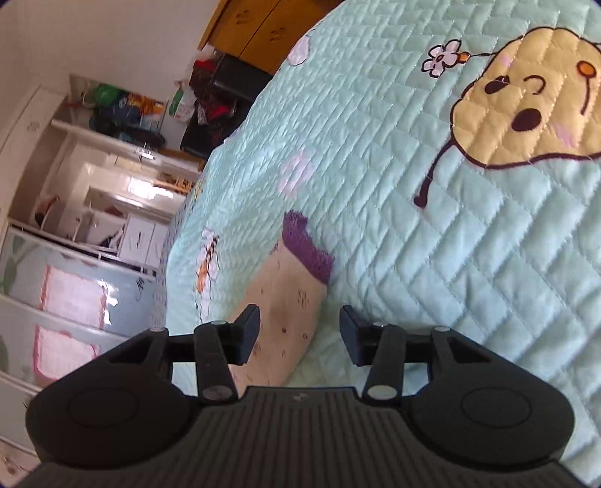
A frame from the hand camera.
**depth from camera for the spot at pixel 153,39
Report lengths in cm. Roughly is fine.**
127cm

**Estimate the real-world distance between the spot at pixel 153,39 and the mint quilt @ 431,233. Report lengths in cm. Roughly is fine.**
205cm

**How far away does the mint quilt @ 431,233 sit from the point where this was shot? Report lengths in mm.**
100mm

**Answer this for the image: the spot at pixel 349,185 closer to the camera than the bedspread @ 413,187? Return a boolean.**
false

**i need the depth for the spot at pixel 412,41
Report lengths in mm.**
129mm

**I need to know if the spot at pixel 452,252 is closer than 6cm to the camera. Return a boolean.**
false

